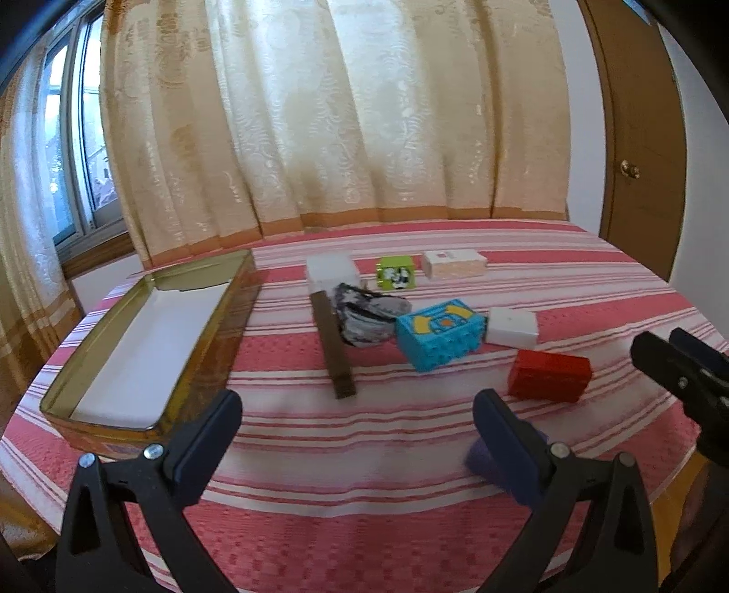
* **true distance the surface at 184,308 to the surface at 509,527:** 410 mm.
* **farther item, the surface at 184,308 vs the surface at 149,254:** The surface at 149,254.
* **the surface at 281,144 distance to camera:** 475 mm.
